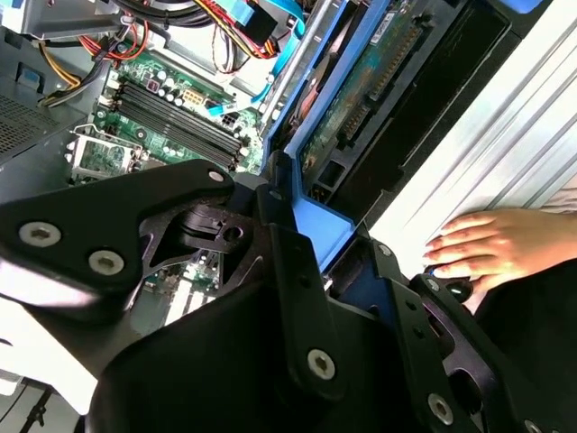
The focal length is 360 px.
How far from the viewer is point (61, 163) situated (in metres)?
0.370

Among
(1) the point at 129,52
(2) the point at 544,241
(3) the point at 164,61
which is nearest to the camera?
(1) the point at 129,52

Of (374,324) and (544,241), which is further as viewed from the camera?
(544,241)

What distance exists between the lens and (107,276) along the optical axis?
64mm

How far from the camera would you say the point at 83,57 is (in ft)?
1.157

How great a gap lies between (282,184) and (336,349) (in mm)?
75

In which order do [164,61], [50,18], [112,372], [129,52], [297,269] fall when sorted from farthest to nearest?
[164,61] → [129,52] → [50,18] → [297,269] → [112,372]

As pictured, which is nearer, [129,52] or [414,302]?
[414,302]

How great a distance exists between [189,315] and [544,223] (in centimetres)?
48.5

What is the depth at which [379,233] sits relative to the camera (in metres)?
0.470

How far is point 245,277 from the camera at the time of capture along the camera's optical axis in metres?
0.100

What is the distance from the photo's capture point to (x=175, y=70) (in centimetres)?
35.2

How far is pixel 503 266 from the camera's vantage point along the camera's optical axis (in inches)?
16.57

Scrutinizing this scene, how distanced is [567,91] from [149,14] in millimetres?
424

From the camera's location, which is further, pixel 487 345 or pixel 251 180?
pixel 251 180

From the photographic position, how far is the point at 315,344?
0.068 meters

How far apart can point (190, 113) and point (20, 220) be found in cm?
32.4

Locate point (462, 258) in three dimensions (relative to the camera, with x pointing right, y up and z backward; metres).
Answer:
(0.218, -0.054, -0.440)

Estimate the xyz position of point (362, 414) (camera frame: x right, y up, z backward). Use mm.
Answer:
(14, -38, -67)

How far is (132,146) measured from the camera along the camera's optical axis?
0.383 m

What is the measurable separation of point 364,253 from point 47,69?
391mm

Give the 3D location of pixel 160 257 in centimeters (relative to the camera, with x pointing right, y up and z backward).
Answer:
(-3.5, -1.2, -9.9)

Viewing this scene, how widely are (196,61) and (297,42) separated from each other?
0.437 feet
